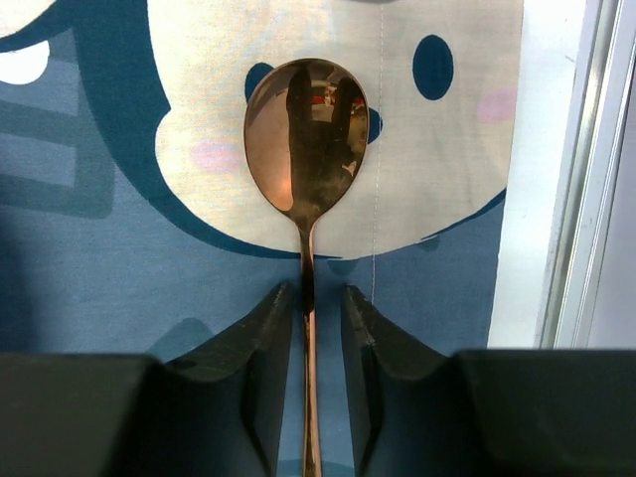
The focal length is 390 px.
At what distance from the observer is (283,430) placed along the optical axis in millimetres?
167

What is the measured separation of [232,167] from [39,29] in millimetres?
67

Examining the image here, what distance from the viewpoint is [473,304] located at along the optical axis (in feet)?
0.53

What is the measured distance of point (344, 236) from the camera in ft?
0.47

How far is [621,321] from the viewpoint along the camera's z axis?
0.19 metres

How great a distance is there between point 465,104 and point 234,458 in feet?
0.42

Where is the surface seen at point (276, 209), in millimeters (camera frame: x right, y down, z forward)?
(-12, -9, 128)

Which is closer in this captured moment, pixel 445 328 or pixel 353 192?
pixel 353 192

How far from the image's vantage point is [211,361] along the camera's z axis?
0.07m

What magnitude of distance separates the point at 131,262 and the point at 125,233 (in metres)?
0.01

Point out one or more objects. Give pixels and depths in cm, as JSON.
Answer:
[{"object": "spoon", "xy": [305, 139], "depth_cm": 11.9}]

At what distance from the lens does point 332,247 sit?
145 mm

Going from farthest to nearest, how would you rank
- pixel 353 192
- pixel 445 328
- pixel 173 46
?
pixel 445 328, pixel 353 192, pixel 173 46

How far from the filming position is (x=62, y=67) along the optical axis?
11.7 centimetres

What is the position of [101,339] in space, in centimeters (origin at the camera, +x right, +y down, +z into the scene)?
(-7.8, 3.8, 14.3)

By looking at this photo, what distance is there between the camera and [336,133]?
0.12 m

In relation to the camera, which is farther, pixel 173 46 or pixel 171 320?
pixel 171 320

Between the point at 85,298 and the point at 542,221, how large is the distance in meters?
0.18
